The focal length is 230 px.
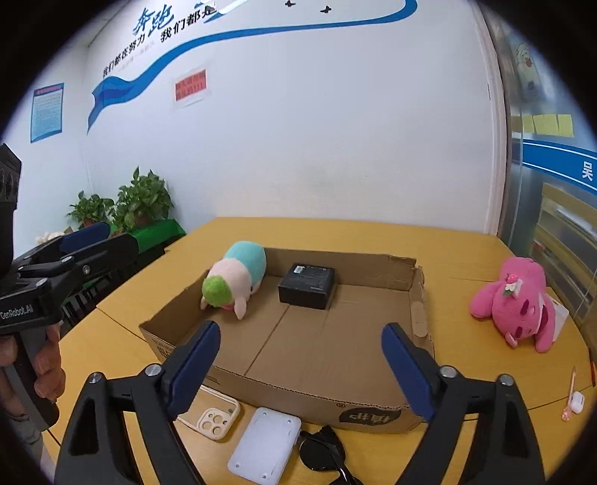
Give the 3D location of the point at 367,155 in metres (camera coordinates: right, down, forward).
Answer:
(0.267, -0.402, 0.806)

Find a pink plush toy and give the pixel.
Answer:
[517,302]

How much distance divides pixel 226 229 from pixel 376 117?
0.780 meters

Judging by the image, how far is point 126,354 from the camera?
0.349m

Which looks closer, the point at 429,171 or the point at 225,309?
the point at 225,309

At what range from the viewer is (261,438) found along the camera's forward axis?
0.701ft

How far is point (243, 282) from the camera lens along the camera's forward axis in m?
0.449

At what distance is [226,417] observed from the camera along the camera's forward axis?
257 mm

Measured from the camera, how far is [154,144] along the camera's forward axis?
1061 mm

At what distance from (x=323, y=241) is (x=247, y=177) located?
0.508 m

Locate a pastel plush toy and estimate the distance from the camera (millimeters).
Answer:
(235, 277), 434 millimeters

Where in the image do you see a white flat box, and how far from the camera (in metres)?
[265, 444], 0.207 metres

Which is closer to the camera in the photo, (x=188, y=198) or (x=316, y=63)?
(x=316, y=63)

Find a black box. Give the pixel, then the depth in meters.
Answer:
[308,285], 0.461 meters

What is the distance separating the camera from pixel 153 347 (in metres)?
0.312

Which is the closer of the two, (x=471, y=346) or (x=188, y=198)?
(x=471, y=346)

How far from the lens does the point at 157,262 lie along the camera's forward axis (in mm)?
725

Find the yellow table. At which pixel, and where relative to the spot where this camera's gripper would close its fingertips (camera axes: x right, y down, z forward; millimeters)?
[336, 234], offset (132, -119, 687)

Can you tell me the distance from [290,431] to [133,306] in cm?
52.2

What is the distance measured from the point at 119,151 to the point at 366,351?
6.249ft

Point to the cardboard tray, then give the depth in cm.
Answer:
(317, 401), 21.2 cm

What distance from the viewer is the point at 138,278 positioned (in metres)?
0.626

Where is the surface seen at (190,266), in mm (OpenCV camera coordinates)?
(-351, 27, 680)
